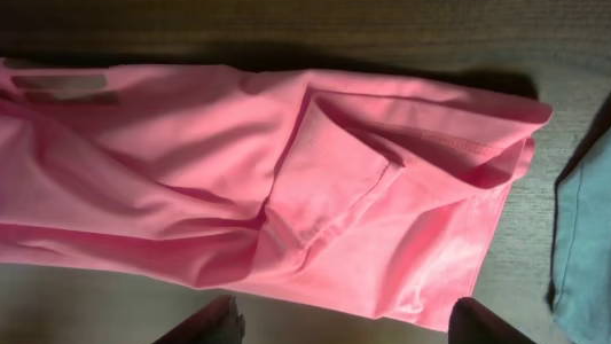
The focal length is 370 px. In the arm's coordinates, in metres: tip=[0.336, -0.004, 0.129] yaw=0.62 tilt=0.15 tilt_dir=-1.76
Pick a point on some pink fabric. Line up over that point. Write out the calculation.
Pink fabric: pixel (299, 186)
Going straight down, the gripper lands at: (370, 133)
Gap right in the image ≈ -0.038 m
Gap up in the image ≈ -0.033 m
Image right, in the arm's axes = (cos(yaw), sin(yaw)) = (cos(0.62), sin(0.62)) = (0.814, 0.581)
Image up, in the arm's axes = (-sin(yaw), cos(yaw)) = (-0.581, 0.814)
Move = gap right * image right + gap up * image up = -0.038 * (0.814, 0.581) + (-0.033) * (-0.581, 0.814) = (-0.012, -0.049) m
New position = tip + move = (0.336, -0.004) + (-0.012, -0.049) = (0.324, -0.053) m
Length of the move = sqrt((-0.012)^2 + (-0.049)^2) = 0.050 m
Already lined up (within 0.02 m)? 0.050 >= 0.02, so no
